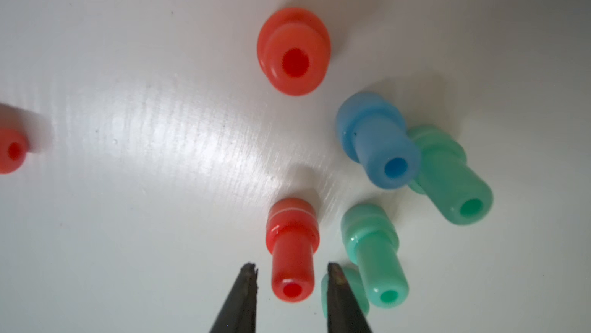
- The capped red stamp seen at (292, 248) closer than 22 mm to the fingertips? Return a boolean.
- True
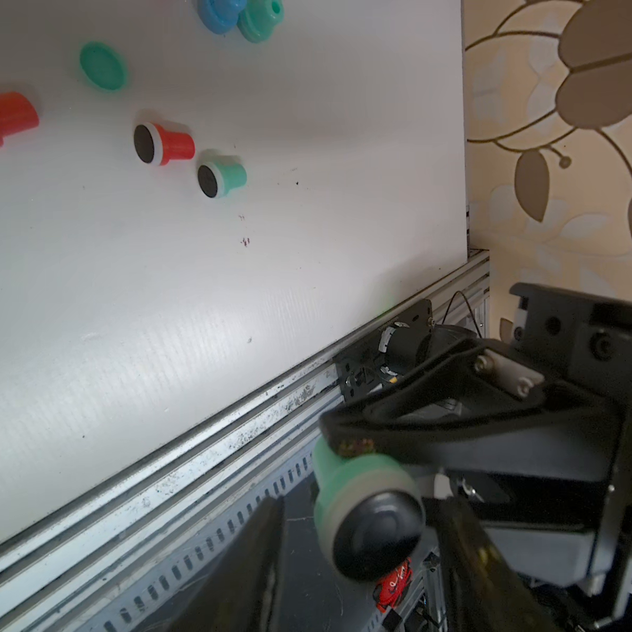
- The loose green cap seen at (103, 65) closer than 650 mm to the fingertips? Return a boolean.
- True
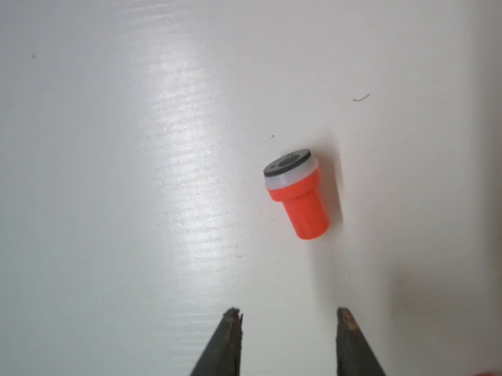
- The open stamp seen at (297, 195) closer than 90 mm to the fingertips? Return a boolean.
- True
